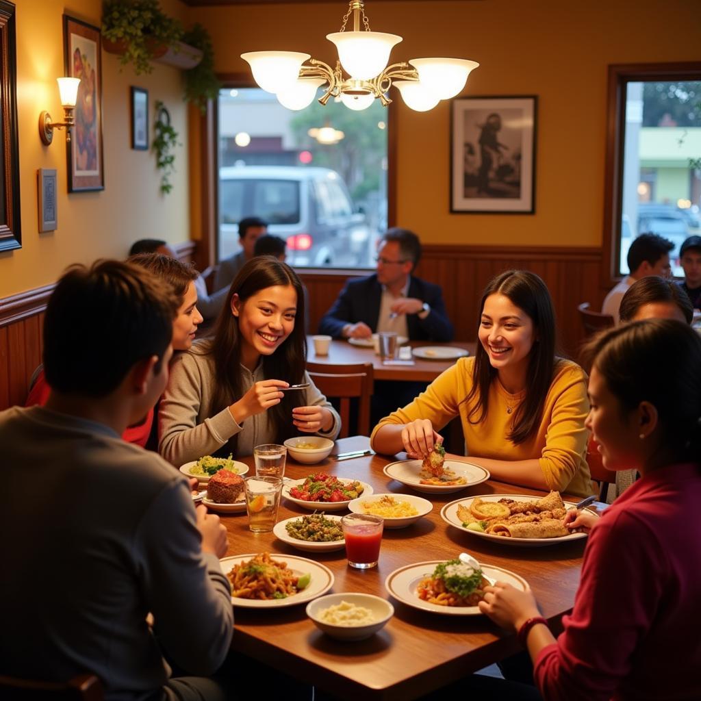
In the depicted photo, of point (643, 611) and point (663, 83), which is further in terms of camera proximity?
point (663, 83)

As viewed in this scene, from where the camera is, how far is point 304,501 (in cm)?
218

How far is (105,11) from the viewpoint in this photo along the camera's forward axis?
4793mm

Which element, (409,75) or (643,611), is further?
(409,75)

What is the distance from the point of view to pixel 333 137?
6668mm

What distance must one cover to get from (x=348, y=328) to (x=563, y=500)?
2.73 meters

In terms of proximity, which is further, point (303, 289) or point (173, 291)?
point (303, 289)

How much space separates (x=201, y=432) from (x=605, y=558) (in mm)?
1370

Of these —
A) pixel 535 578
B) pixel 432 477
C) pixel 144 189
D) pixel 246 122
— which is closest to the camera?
pixel 535 578

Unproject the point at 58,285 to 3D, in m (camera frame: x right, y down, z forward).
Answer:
(-0.44, -0.10, 1.35)

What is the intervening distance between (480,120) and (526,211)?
685mm

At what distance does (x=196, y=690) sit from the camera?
164 cm

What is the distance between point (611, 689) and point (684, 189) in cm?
532

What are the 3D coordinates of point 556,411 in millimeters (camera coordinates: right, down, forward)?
(573, 171, 2506)

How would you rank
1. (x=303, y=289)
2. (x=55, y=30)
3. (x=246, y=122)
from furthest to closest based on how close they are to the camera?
(x=246, y=122), (x=55, y=30), (x=303, y=289)

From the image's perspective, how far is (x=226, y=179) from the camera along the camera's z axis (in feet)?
22.1

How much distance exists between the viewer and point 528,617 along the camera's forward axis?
157cm

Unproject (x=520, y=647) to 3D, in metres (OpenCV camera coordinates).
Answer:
(0.31, 0.54, 1.62)

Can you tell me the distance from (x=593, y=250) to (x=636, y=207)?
1.54ft

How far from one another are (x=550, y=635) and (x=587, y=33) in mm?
5158

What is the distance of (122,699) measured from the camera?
4.47 ft

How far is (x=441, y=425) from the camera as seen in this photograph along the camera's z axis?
2.80m

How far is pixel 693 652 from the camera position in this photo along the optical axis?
1.40 meters
